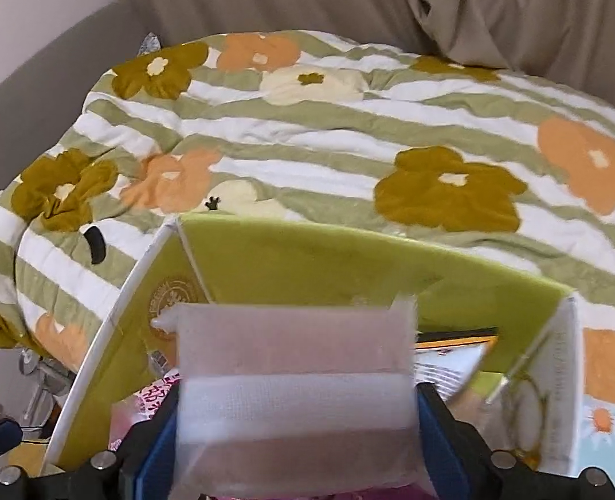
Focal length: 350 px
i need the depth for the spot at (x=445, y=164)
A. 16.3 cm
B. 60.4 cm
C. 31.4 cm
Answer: B
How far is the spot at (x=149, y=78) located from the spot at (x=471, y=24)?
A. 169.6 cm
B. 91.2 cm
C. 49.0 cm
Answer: B
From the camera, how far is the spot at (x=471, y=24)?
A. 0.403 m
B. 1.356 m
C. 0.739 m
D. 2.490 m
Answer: C
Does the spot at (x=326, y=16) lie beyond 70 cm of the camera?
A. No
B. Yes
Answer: B
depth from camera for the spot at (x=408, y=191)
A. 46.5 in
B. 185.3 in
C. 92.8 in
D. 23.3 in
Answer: D
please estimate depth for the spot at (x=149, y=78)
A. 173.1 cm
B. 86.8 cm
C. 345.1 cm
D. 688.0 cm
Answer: B
